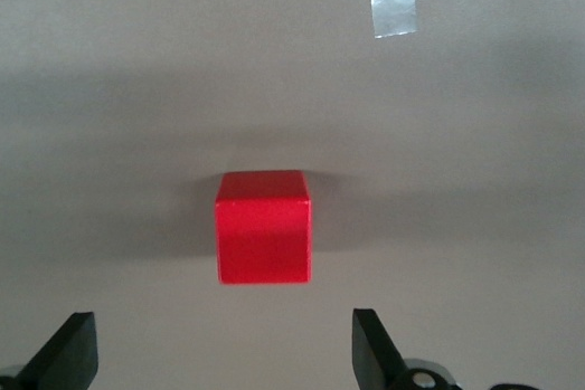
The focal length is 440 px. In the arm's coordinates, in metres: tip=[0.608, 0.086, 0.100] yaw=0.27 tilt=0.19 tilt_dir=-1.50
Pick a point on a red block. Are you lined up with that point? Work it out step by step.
Red block: at (264, 217)
Spot straight below the gripper: (238, 243)
Offset right in the image: about 0.013 m
Offset up in the image: about 0.015 m
Image right, in the arm's axes = (cos(yaw), sin(yaw)) = (cos(0.27), sin(0.27)) = (0.964, 0.267)
Image up, in the arm's axes = (-sin(yaw), cos(yaw)) = (-0.267, 0.964)
Move = offset right * image right + offset up * image up = 0.013 * (0.964, 0.267) + 0.015 * (-0.267, 0.964) = (0.009, 0.018) m
Target = tip + move = (0.608, 0.086) + (0.009, 0.018) = (0.617, 0.104) m
Length of the move = sqrt(0.009^2 + 0.018^2) = 0.02012 m
Lined up (within 0.02 m)? 0.02012 >= 0.02, so no
